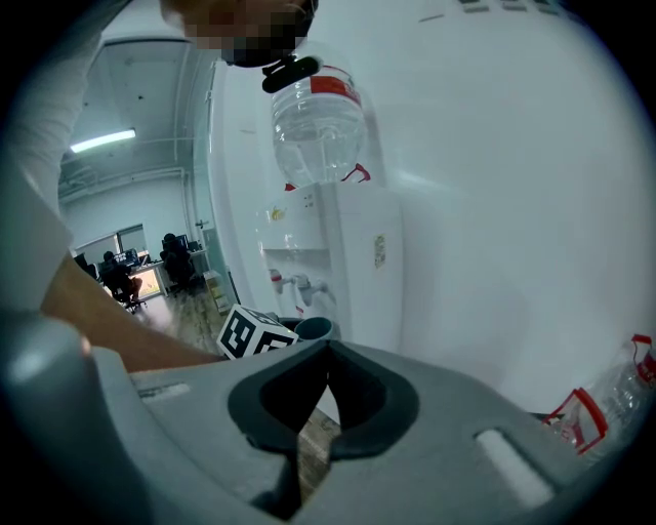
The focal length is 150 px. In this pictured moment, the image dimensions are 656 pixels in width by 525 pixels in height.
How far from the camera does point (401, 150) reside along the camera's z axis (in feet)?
1.142

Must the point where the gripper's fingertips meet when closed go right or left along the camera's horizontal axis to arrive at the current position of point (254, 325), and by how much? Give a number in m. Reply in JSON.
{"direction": "left", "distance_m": 0.086}

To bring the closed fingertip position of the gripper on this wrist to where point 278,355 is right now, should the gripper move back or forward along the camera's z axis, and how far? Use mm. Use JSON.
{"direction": "back", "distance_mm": 26}

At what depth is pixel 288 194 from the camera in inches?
10.27

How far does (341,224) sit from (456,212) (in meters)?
0.320

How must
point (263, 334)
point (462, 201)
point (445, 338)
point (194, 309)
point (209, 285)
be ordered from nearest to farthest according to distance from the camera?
point (263, 334)
point (462, 201)
point (445, 338)
point (209, 285)
point (194, 309)

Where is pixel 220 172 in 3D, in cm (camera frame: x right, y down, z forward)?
(-57.5, -47.8, 65.3)

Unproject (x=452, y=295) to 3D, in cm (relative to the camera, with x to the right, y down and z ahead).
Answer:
(34.1, 9.1, 35.7)

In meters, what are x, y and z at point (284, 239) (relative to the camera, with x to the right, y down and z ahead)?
(-0.091, -0.047, 0.303)

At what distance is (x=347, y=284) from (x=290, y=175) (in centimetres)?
30.3

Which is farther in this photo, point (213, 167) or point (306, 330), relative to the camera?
point (213, 167)

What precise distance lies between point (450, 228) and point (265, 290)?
93.2 centimetres

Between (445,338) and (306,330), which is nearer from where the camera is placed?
(306,330)

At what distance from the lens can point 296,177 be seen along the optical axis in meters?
0.346

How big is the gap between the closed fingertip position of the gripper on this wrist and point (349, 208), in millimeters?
178

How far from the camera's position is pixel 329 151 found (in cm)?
28.5

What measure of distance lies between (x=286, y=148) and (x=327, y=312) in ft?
1.279

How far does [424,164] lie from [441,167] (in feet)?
0.141

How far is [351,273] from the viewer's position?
0.241 metres

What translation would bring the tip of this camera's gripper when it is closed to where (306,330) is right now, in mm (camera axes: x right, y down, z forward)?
(-45, 103, 231)

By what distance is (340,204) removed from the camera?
20.6 cm

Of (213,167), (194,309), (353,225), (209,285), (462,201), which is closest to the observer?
(353,225)

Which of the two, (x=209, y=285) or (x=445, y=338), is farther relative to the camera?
(x=209, y=285)

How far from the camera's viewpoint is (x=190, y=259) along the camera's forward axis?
8.343 feet

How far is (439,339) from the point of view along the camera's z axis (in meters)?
0.401

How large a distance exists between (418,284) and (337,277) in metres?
0.310

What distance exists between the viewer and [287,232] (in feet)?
0.948
